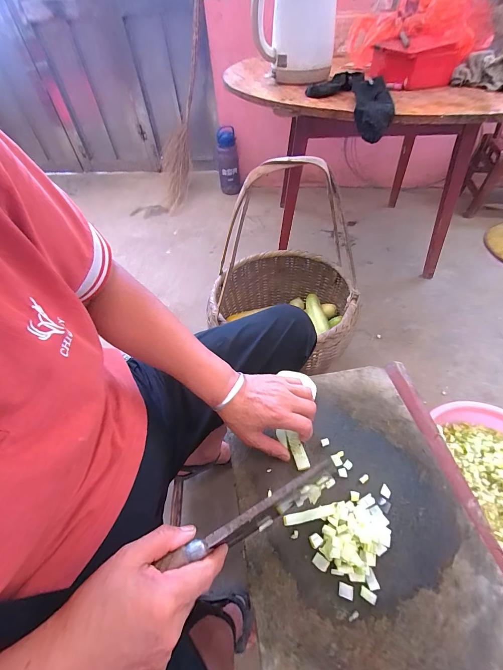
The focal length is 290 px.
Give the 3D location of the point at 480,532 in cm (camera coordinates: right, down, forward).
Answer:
(27.7, 24.0, 35.1)

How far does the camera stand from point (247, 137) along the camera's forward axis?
1.451 metres

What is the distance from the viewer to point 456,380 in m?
0.907

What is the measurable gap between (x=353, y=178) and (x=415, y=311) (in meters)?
1.053

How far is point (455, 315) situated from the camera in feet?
3.557

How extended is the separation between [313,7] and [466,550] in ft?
3.621

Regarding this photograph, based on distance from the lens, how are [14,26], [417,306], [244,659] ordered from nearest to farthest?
[244,659] < [417,306] < [14,26]

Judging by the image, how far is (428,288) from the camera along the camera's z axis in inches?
46.26

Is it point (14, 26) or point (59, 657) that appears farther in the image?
point (14, 26)

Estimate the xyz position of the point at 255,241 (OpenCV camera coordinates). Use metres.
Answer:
(0.020, -0.494, 1.531)

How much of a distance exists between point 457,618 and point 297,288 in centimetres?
82.6

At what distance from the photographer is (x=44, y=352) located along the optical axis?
0.220 m

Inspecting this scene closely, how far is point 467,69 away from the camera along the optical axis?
70.9cm

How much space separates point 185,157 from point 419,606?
6.360 feet

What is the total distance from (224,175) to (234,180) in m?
0.087

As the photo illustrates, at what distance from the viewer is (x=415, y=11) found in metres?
0.752

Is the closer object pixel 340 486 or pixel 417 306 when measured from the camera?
pixel 340 486

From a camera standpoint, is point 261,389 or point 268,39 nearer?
point 261,389

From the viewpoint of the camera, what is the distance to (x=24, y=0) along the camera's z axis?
139.8cm

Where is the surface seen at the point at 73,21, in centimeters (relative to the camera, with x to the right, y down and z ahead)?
(-89.3, -157.1, 145.0)

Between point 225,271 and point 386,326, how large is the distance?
63.6 centimetres

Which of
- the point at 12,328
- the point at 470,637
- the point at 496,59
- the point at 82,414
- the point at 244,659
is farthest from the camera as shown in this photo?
the point at 496,59

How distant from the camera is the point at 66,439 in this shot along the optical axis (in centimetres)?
24.2
